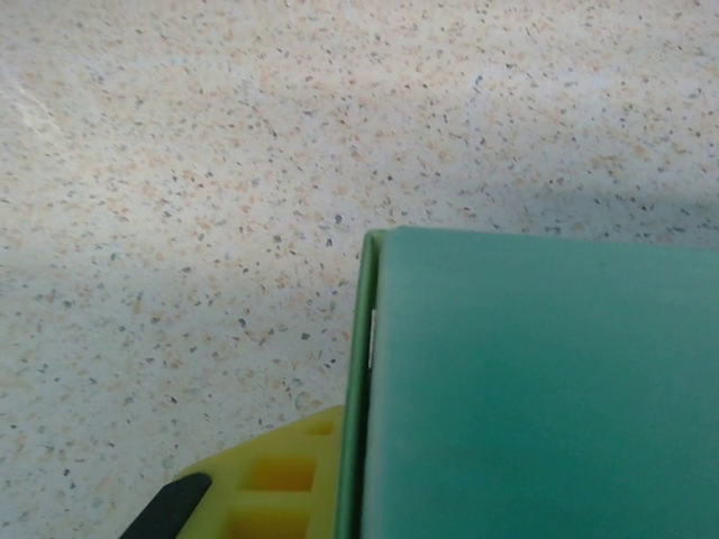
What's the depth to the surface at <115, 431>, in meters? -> Approximately 0.152 meters.
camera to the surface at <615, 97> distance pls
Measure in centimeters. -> It's roughly 19.9 centimeters from the lens.
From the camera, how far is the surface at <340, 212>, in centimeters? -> I'd estimate 18.5 centimeters.
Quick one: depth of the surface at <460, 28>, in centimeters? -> It's 23.3 centimeters away.
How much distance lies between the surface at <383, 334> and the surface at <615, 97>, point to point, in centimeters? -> It's about 19.7 centimeters.
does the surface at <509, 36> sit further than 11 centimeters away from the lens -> Yes
